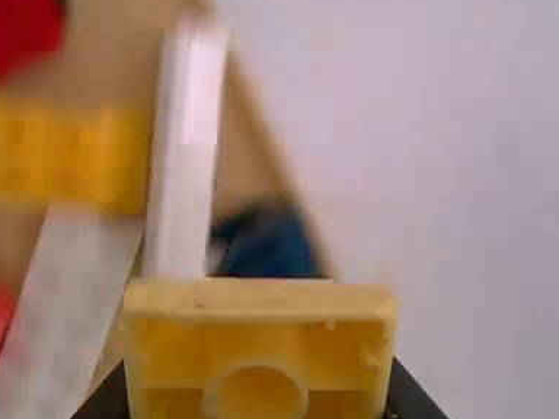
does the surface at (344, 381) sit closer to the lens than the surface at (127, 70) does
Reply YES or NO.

YES.

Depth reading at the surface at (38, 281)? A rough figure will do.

19 cm.

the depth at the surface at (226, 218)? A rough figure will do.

20 cm.

